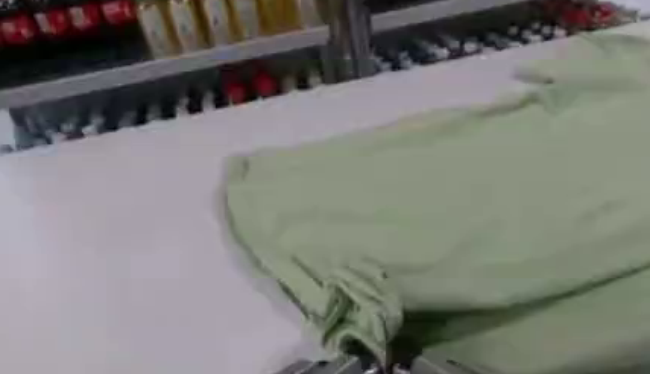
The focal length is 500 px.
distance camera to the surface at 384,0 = 51.6 inches
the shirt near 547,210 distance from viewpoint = 12.4 inches
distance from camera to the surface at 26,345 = 11.3 inches
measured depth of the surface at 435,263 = 11.0 inches
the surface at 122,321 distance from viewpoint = 11.5 inches
